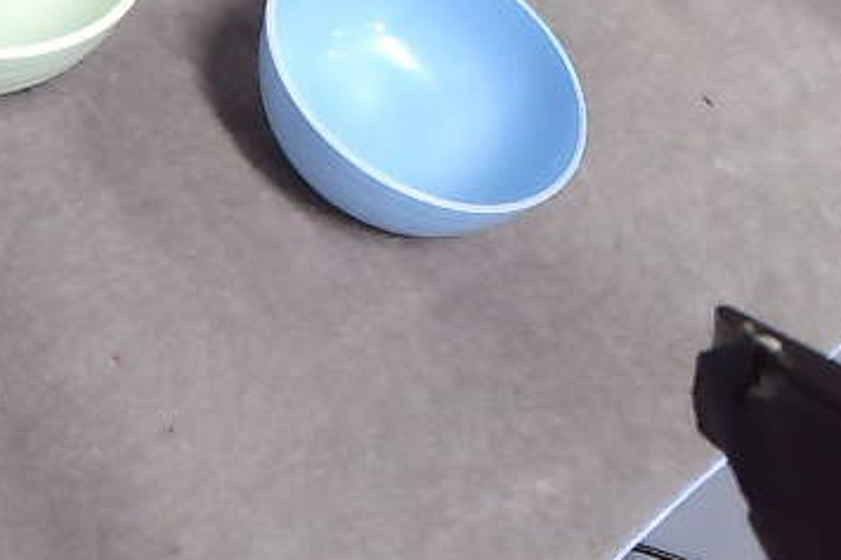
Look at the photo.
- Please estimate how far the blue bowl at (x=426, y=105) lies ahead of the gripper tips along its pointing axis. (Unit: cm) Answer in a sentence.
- Counting only the direction the gripper points, the blue bowl at (x=426, y=105) is ahead of the jaw tips by 32.6 cm.
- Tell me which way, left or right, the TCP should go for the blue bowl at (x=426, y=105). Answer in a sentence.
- In the photo, the blue bowl at (x=426, y=105) is found to the right of the gripper.
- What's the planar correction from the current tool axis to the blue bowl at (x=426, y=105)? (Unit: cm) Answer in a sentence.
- The in-plane displacement from the gripper axis to the blue bowl at (x=426, y=105) amounts to 3.5 cm to the right and 8.1 cm down.
